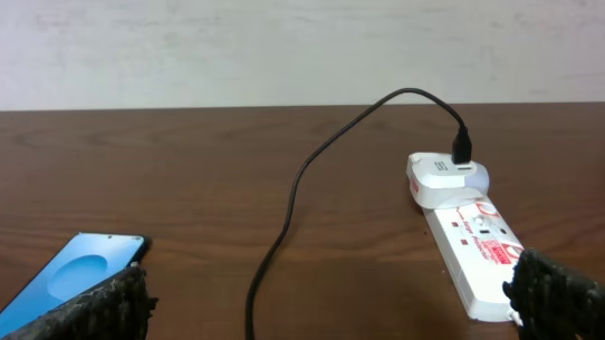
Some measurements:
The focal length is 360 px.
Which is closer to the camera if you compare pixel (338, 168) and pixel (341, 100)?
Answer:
pixel (338, 168)
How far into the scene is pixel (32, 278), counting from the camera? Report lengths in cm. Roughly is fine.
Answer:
32 centimeters
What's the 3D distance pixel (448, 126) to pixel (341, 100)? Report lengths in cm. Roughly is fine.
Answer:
18 centimeters
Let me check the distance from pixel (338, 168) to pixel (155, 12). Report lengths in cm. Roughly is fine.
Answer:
36 centimeters
